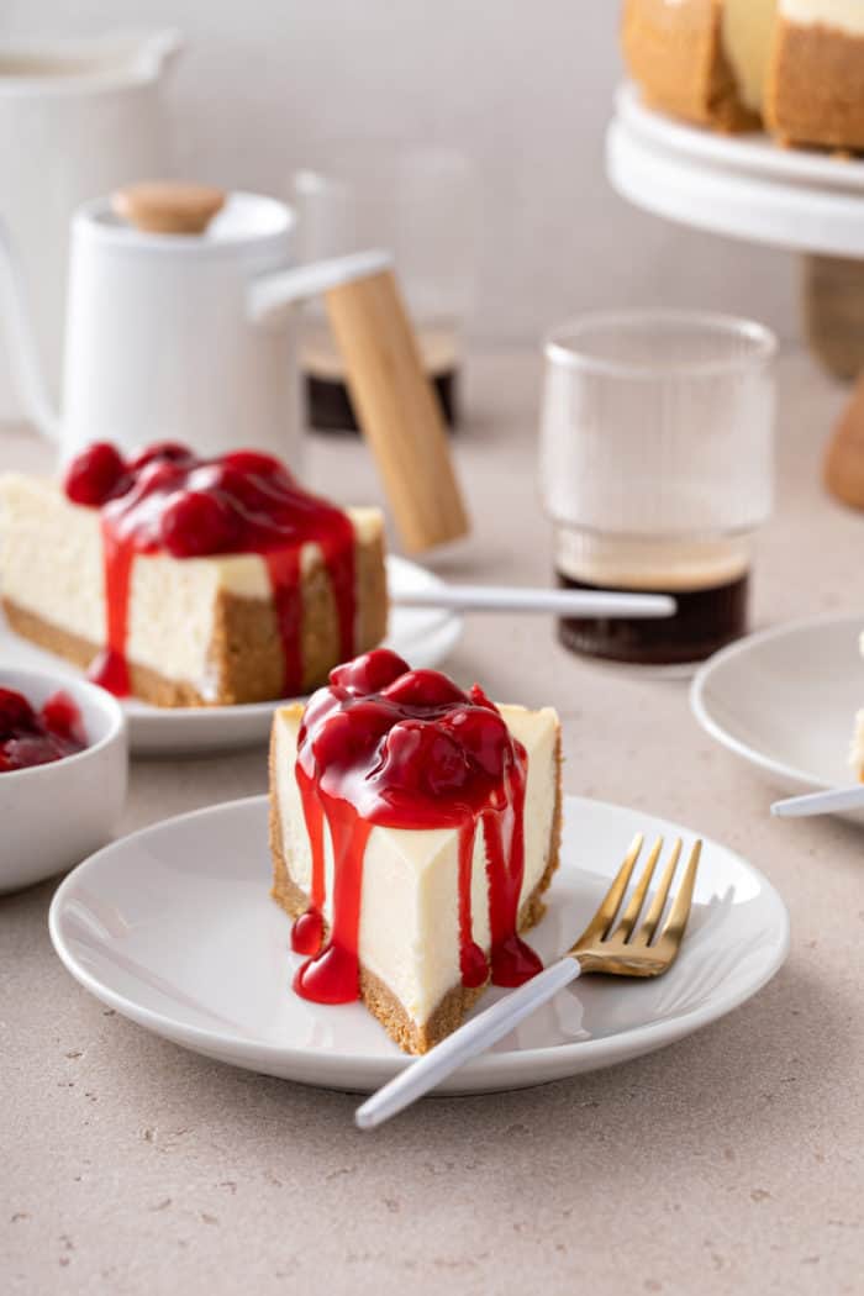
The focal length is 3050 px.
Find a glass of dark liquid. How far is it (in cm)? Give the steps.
Position in the image: (657, 474)
Endpoints: (657, 667), (659, 311)
Apparent size = sqrt((659 - 657)^2 + (667 - 311)^2) = 356 px
Actual size: about 11.0 cm
Distance from the camera = focal length * actual size / apparent size = 3050 * 11.0 / 356 = 94.2 cm
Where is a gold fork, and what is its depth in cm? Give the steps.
Position in the image: (575, 962)
Endpoints: (361, 1125), (700, 853)
Apparent size = sqrt((700 - 361)^2 + (1125 - 853)^2) = 435 px
Actual size: about 10.0 cm
Distance from the camera = focal length * actual size / apparent size = 3050 * 10.0 / 435 = 70.1 cm
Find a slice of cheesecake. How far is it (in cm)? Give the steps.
Position in the image: (414, 839)
Endpoints: (401, 662), (417, 1050)
Apparent size = sqrt((417 - 401)^2 + (1050 - 662)^2) = 388 px
Actual size: about 8.9 cm
Distance from the camera = focal length * actual size / apparent size = 3050 * 8.9 / 388 = 70.0 cm
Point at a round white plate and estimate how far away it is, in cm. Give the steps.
Position in the image: (241, 963)
Endpoints: (54, 942), (780, 963)
Apparent size = sqrt((780 - 54)^2 + (963 - 942)^2) = 726 px
Actual size: about 16.8 cm
Distance from the camera = focal length * actual size / apparent size = 3050 * 16.8 / 726 = 70.6 cm
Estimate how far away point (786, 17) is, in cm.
97.8
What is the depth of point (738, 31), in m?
1.010
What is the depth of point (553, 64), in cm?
130.2
